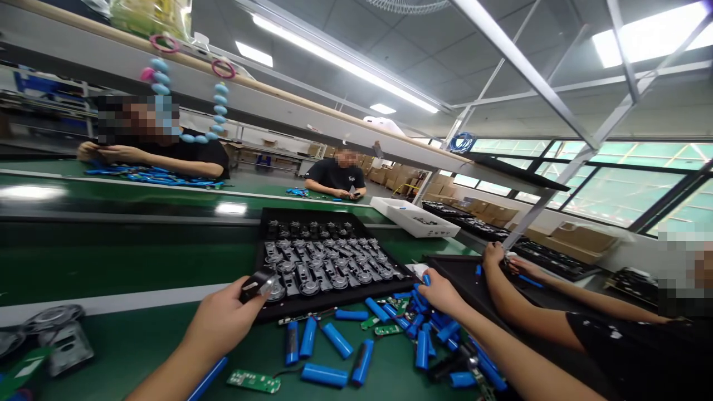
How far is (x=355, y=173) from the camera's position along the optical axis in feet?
4.87

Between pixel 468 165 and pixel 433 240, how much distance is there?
81.6cm

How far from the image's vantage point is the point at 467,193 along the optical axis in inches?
214.46

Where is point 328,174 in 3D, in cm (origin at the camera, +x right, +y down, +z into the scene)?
(-26.6, -23.6, 137.2)

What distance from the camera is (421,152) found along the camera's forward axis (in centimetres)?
40.7

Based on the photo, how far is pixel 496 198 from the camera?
206.58 inches

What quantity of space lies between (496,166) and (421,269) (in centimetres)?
48.0

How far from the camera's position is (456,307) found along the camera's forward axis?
0.34 meters

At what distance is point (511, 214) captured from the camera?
13.817 ft

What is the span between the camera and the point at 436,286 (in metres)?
0.39

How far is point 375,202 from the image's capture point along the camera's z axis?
1.19 metres

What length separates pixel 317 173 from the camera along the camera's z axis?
1323 millimetres

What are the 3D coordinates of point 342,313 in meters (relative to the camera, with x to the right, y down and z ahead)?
(-0.039, 0.315, 0.353)

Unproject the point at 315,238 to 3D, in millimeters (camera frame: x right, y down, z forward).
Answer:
(-162, 191, 609)
